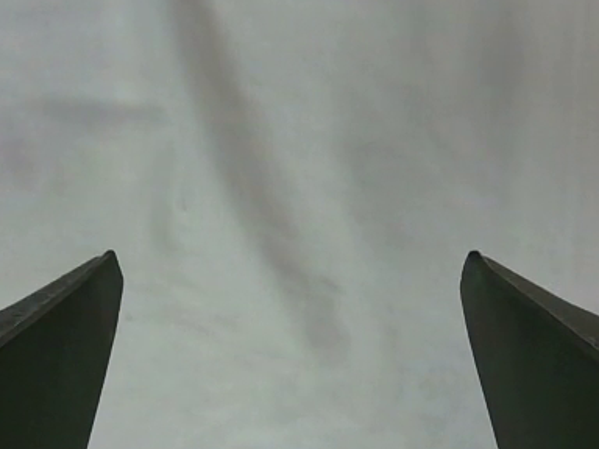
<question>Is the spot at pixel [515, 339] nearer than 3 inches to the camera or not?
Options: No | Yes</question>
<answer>No</answer>
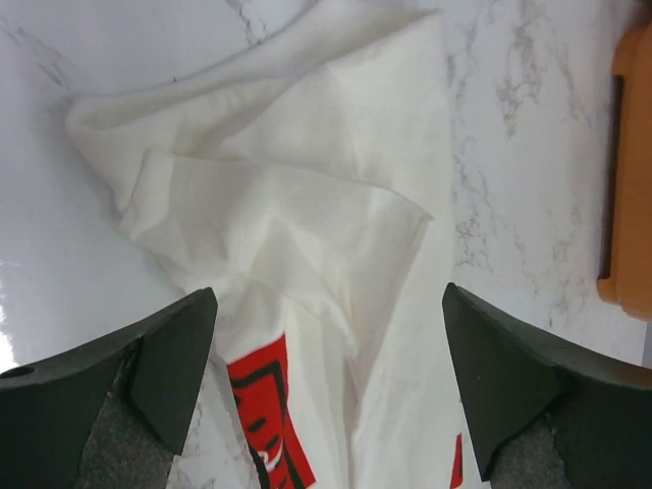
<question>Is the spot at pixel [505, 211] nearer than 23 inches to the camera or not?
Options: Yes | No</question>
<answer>Yes</answer>
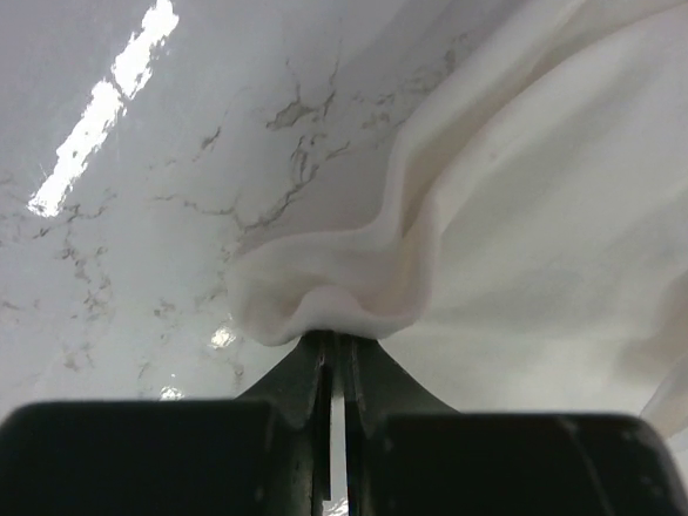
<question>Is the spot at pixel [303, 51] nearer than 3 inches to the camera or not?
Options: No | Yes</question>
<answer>No</answer>
